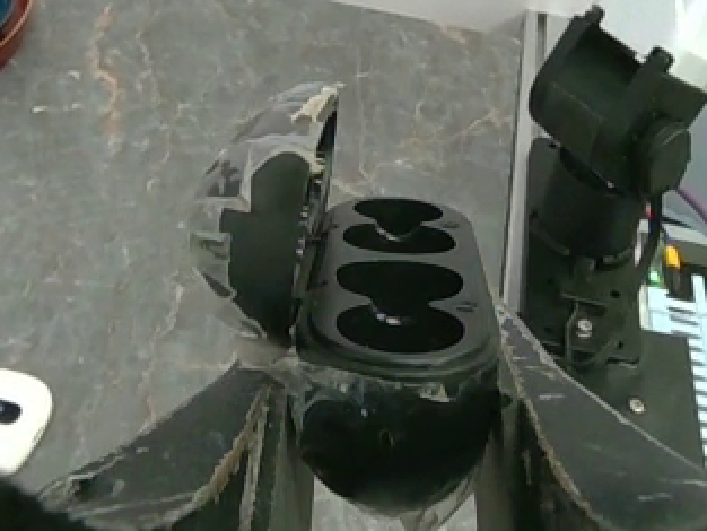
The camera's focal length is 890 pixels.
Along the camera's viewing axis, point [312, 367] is 105 mm out.
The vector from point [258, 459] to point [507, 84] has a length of 646 mm.
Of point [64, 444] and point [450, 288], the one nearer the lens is point [450, 288].
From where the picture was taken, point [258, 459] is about 87 mm away.
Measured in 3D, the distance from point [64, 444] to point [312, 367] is 354 mm.
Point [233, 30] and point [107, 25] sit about 97 mm from each other.
